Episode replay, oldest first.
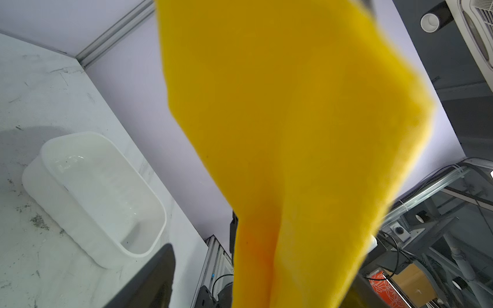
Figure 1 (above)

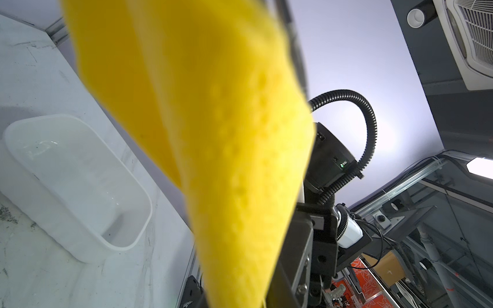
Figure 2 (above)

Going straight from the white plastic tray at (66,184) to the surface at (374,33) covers 0.902 m.
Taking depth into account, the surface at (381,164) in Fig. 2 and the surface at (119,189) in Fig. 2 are 0.839 m apart.
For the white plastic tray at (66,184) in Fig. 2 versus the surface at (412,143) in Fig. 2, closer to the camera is the white plastic tray at (66,184) in Fig. 2.
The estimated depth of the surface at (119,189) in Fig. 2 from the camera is 0.439 m.
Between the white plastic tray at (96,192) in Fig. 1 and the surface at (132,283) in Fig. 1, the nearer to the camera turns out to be the surface at (132,283) in Fig. 1.
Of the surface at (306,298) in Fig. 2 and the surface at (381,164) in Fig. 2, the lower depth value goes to the surface at (306,298) in Fig. 2.
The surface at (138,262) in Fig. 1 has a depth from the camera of 0.423 m.
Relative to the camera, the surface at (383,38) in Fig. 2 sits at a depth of 0.626 m.
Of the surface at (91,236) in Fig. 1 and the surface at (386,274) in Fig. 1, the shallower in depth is the surface at (91,236) in Fig. 1.
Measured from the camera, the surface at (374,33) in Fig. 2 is 0.623 m away.
